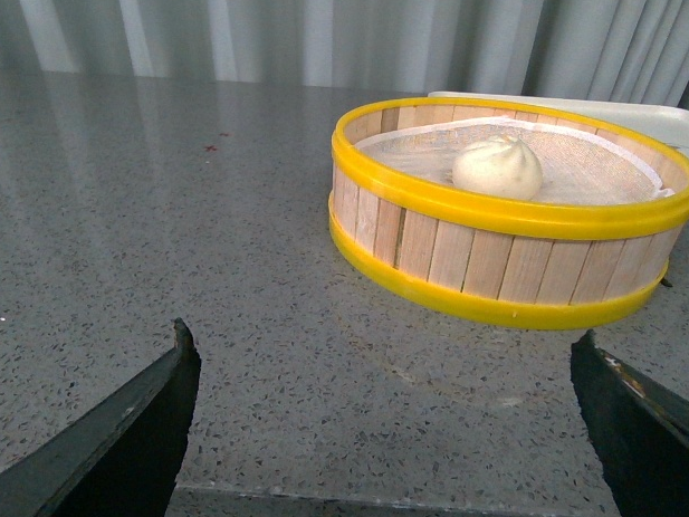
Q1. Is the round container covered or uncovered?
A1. Uncovered, with its top open.

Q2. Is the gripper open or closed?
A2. The gripper is open.

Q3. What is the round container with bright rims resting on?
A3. It is resting on a grey speckled tabletop.

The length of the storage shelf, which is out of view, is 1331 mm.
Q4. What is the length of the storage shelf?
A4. The length of the storage shelf is 1331 mm.

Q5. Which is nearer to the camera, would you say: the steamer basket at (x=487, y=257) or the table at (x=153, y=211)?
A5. The steamer basket.

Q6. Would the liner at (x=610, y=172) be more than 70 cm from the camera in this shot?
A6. Nope.

